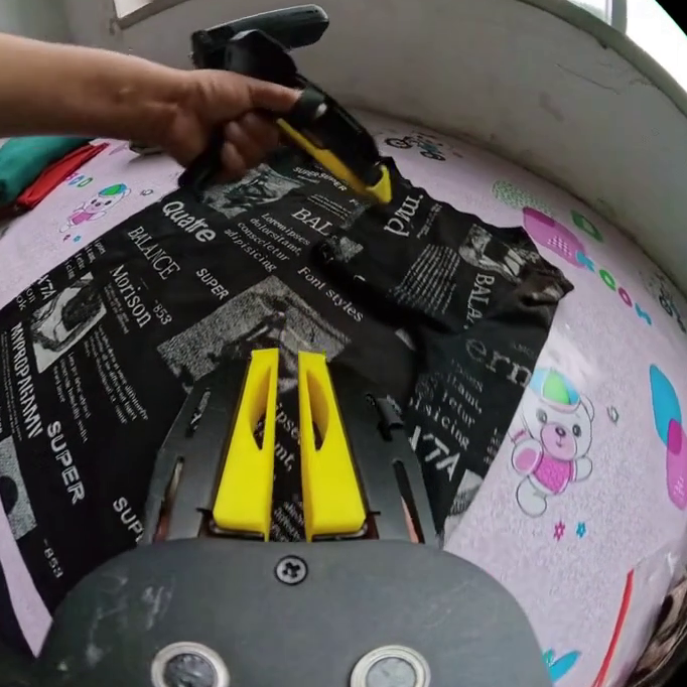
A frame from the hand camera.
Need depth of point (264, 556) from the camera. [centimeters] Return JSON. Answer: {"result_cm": 4.3}
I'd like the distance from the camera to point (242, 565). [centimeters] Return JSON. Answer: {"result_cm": 4.0}
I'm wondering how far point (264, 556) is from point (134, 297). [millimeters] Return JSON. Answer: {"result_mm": 296}
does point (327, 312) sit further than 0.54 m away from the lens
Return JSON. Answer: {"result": false}
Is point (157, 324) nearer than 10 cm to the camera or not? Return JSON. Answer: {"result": false}
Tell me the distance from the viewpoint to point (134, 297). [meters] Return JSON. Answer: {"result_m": 0.239}
